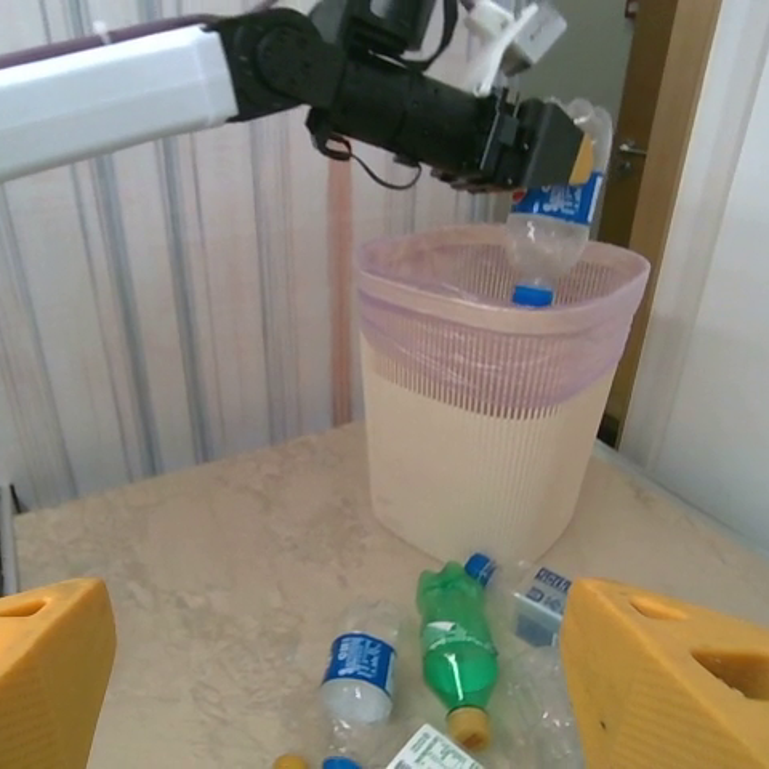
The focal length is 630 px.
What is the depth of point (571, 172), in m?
0.45
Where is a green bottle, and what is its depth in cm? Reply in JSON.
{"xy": [458, 652], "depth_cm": 49.9}
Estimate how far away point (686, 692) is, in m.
0.06
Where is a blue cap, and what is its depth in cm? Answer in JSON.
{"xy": [526, 295], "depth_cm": 53.1}
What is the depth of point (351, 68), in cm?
40.0
